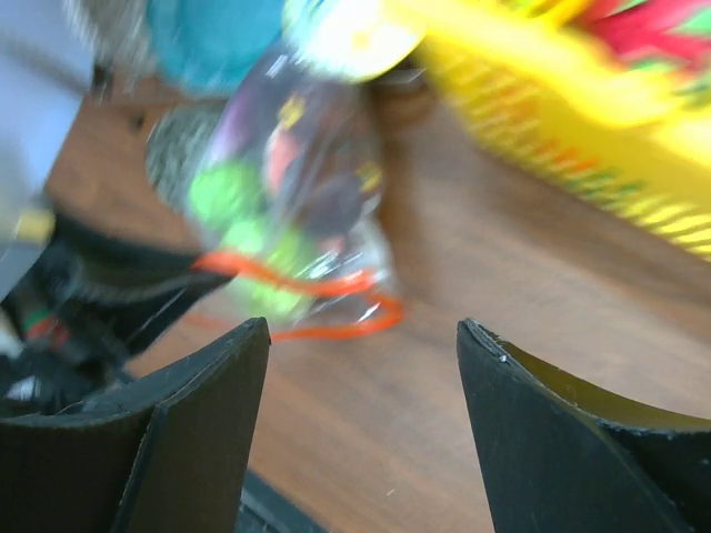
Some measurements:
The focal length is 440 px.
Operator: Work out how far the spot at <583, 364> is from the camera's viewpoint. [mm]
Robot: 375mm
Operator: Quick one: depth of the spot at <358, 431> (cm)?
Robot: 43.1cm
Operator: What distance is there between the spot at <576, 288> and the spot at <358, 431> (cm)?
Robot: 24.4cm
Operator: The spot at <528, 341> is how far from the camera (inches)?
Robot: 15.4in
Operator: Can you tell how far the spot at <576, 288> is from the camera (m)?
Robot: 0.382m
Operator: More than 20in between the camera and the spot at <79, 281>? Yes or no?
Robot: no
